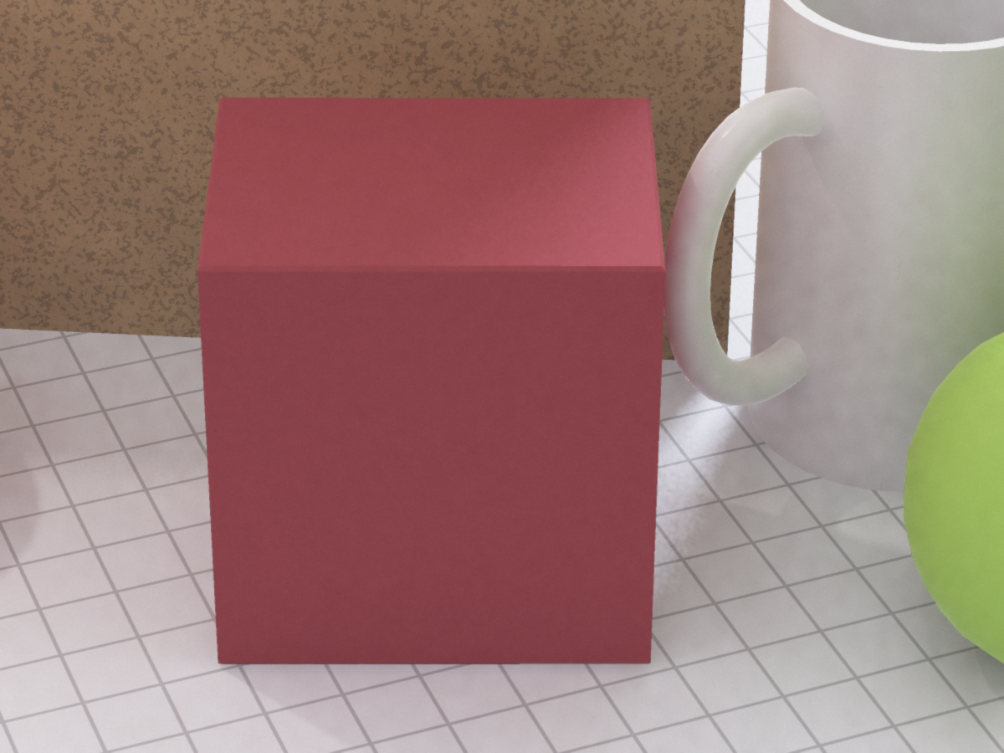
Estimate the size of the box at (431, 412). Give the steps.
Real size ≈ 11.6 cm
Endpoints: (431, 98), (431, 663)
Apparent size = 663 − 98 = 565 px
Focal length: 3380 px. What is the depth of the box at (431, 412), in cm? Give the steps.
Distance = focal length × real size ÷ apparent size = 3380 × 11.6 ÷ 565 = 69.4 cm
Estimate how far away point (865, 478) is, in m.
0.75
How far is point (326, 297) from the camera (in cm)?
64.4
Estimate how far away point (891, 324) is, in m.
0.72
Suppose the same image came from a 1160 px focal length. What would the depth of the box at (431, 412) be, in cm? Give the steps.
Distance = focal length × real size ÷ apparent size = 1160 × 11.6 ÷ 565 = 23.8 cm
